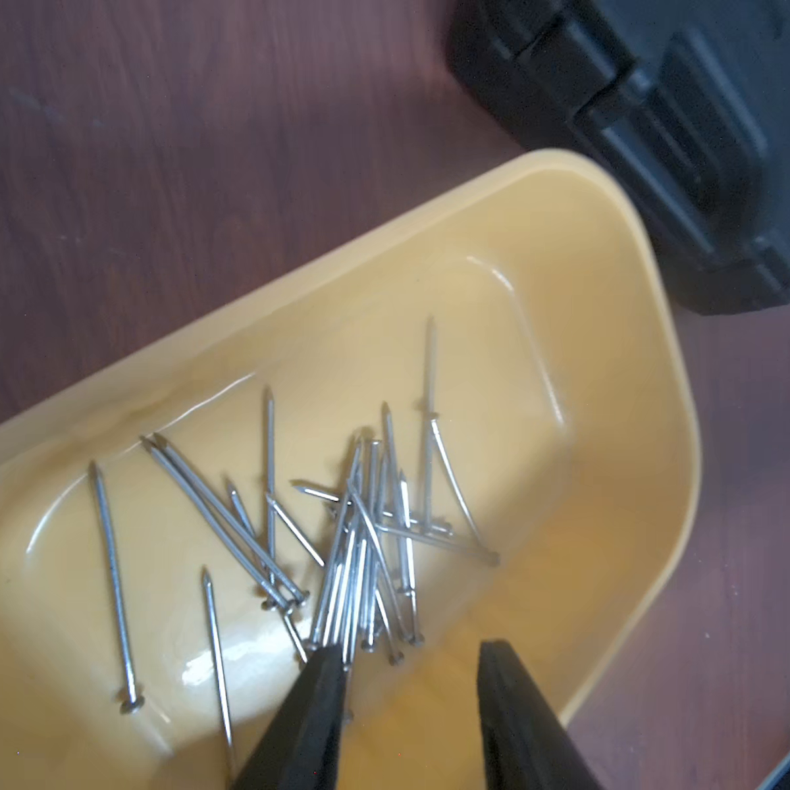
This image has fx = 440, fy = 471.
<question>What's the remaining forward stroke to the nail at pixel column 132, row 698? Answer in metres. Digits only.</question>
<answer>0.025</answer>
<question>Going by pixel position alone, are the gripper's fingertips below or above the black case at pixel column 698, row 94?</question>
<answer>below</answer>
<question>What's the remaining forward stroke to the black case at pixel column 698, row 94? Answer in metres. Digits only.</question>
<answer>0.167</answer>
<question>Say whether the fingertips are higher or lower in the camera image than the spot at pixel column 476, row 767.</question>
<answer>higher</answer>
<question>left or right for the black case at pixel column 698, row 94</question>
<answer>right</answer>
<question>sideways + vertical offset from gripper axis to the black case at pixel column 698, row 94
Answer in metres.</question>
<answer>0.124 right / 0.115 up</answer>
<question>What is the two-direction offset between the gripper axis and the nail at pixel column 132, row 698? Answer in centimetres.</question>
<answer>9.1 left / 5.4 down</answer>
